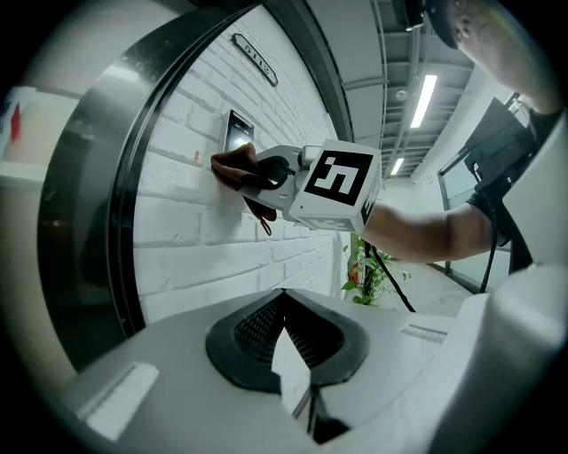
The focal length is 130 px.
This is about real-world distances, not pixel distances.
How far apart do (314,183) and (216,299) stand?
242mm

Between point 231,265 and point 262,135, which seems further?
point 262,135

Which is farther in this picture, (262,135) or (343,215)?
(262,135)

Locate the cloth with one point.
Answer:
(233, 165)

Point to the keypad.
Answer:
[237,131]

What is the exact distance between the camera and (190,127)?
16.7 cm

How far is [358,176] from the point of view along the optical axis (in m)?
0.10

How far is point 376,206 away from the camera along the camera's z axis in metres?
0.19

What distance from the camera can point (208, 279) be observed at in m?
0.20

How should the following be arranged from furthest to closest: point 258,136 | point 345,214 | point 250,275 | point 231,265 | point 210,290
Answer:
point 258,136
point 250,275
point 231,265
point 210,290
point 345,214

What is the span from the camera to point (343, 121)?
2.20m

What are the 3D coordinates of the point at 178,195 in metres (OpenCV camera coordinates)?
(-0.153, -0.044, 0.163)

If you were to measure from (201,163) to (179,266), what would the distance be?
0.548 ft

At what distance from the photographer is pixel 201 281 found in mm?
187

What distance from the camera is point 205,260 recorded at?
197 millimetres

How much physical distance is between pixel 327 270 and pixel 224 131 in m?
0.99

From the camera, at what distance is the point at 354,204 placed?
0.10 m

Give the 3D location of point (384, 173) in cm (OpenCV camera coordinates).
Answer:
(391.9, -204.3, 431.9)

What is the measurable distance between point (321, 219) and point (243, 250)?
200 millimetres
